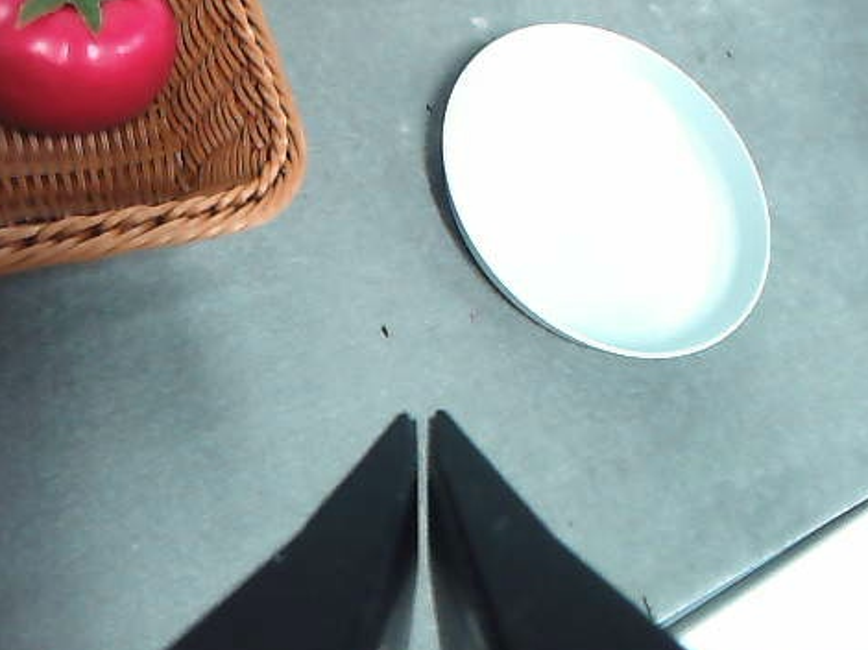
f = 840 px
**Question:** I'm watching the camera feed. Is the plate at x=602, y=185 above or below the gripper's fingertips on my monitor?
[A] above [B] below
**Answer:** A

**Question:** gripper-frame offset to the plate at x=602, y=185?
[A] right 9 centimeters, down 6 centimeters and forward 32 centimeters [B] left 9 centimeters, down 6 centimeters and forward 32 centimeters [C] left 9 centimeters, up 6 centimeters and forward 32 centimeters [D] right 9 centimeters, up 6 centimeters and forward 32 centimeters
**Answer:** A

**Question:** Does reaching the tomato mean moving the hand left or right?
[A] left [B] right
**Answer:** A

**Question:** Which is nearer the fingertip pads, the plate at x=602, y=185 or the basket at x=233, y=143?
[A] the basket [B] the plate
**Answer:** A

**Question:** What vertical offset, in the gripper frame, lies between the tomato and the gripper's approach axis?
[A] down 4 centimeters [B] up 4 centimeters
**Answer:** B

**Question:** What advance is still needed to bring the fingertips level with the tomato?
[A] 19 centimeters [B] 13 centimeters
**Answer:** A

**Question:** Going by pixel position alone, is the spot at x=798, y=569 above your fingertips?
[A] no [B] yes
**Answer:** A

